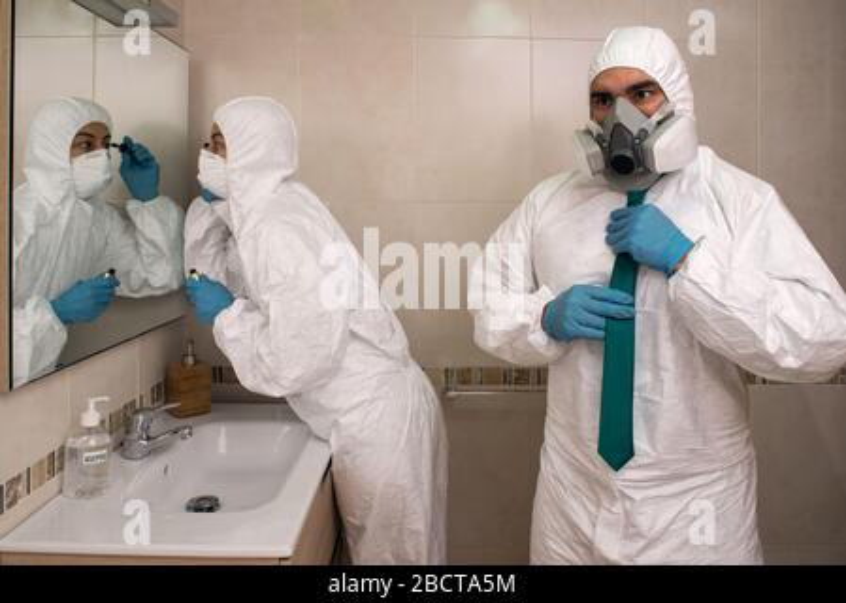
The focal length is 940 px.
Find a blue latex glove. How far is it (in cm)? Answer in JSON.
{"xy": [586, 313], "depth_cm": 165.2}
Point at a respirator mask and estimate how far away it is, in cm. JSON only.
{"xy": [637, 146], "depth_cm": 162.3}
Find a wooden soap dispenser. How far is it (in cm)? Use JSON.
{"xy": [189, 385], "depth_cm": 209.2}
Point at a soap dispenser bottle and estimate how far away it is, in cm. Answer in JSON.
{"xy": [87, 456], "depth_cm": 162.1}
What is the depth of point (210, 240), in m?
2.099
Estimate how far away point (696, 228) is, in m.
1.653
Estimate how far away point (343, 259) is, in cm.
188.7
